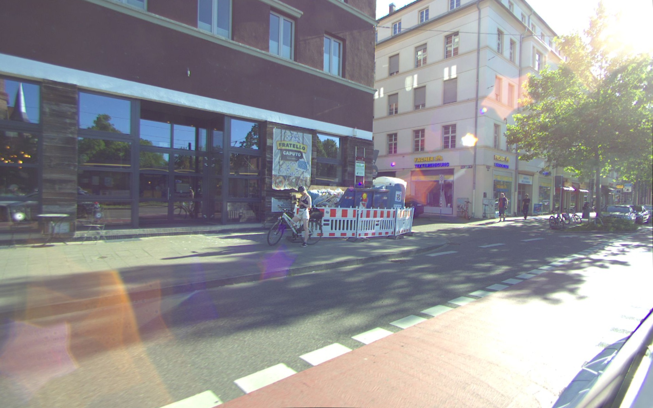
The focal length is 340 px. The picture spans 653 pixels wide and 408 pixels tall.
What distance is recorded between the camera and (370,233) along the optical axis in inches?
451

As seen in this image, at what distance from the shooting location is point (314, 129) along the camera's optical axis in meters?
13.6

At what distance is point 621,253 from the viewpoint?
9.72 m

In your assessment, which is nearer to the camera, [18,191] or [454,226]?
[18,191]

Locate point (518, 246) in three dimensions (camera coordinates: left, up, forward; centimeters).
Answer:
(-644, -146, 1109)

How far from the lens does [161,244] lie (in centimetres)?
872

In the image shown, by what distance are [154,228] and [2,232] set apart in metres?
3.32

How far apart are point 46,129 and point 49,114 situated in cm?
37

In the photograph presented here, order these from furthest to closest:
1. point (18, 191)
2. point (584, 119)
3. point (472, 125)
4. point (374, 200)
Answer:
point (472, 125)
point (584, 119)
point (374, 200)
point (18, 191)

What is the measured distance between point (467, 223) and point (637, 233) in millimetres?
7420

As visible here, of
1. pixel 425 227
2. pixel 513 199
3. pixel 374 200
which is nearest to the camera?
pixel 374 200

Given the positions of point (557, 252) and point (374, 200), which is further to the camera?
point (374, 200)

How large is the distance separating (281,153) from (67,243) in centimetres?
702

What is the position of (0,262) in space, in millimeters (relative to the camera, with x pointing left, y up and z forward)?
(5959, -1120, 6257)

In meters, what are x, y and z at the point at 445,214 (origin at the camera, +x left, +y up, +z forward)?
(-9.33, -1.05, 25.51)

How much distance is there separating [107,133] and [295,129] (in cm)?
622

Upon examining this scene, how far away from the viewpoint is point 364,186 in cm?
1393

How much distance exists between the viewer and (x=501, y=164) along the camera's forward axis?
25.3 meters

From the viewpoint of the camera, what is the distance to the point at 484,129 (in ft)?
78.3

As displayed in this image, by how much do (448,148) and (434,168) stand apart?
6.11 feet

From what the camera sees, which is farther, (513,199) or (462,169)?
(513,199)

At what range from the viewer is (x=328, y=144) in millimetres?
17920

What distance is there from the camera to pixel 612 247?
10878 millimetres
